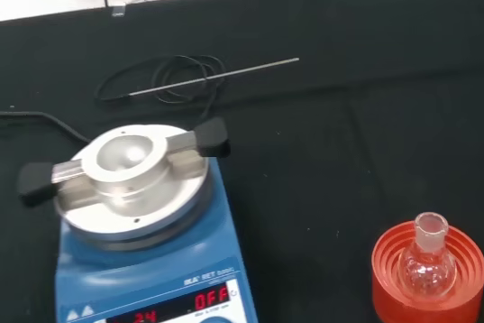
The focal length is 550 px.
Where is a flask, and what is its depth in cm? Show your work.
Position in the image: (424, 265)
Endpoints: (428, 212), (428, 299)
Size in the image = 299 - 212 = 87 px
Real size ≈ 7.5 cm
Depth = focal length × real size / size in the image = 550 × 7.5 / 87 = 47.4 cm
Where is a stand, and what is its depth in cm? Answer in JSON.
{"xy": [432, 308], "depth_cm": 44.0}
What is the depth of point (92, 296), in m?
0.469
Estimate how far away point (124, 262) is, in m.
0.488
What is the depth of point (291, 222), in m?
0.581
